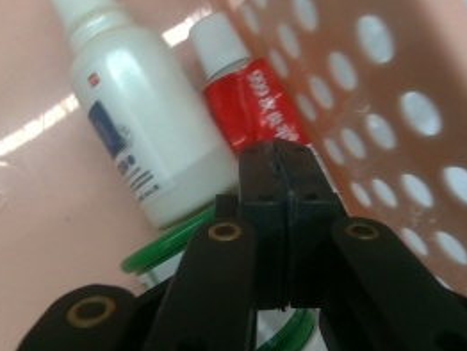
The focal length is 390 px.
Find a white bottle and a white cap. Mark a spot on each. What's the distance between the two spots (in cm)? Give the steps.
White bottle: pixel (132, 118), depth ≈ 9.9 cm
White cap: pixel (220, 45), depth ≈ 11.3 cm
Gap in the image plane ≈ 3.2 cm
Depth gap = 11.3 - 9.9 = 1.4 cm
Total distance = √(gap in the image plane² + depth gap²) = √(3.2² + 1.4²) = 3.5 cm
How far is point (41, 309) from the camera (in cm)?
12.9
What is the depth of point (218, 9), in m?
0.127
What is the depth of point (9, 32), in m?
0.125
